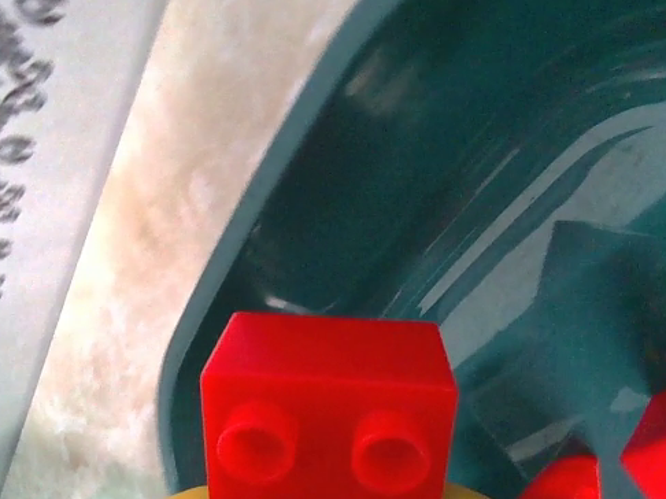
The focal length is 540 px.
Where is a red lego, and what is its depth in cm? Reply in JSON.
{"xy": [330, 413], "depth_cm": 7.0}
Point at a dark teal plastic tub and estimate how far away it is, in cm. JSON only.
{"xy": [510, 162], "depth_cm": 12.0}
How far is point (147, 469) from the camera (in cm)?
28.8
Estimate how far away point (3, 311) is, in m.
0.286
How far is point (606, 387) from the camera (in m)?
0.123
